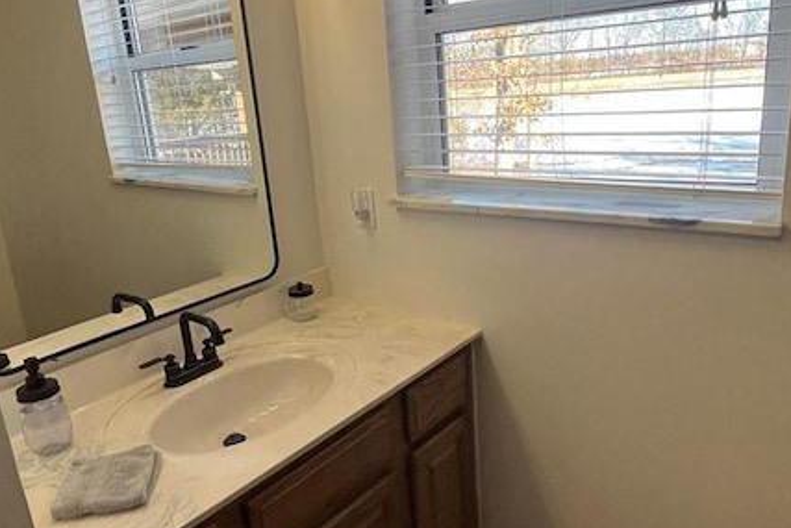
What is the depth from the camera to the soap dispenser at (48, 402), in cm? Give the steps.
Edge pixels: (26, 359), (56, 455)
Actual size parallel to the image plane ≈ 19.5 cm
Size in the image = √((56 - 26)² + (455 - 359)²) = 101 px
Focal length ≈ 630 px
Depth = focal length × actual size / size in the image = 630 × 19.5 / 101 = 121.6 cm
